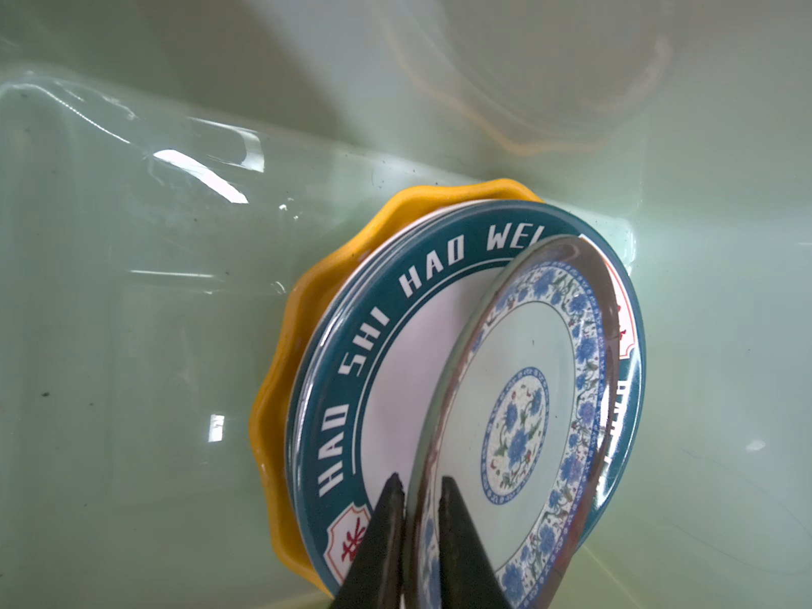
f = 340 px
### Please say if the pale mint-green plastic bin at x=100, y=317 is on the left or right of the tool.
left

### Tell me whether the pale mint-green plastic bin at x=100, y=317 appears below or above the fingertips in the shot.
above

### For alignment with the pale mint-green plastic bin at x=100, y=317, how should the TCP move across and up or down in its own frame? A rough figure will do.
11 cm left; 3 cm up

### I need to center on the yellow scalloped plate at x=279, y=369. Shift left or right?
left

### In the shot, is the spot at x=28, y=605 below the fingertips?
yes

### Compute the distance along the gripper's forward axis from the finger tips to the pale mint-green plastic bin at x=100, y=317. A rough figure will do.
4 cm

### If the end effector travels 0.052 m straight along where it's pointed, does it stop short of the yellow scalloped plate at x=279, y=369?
no

